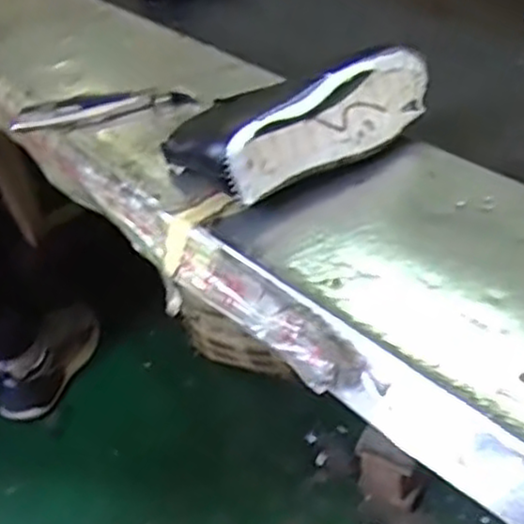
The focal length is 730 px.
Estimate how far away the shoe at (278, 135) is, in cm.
68.1
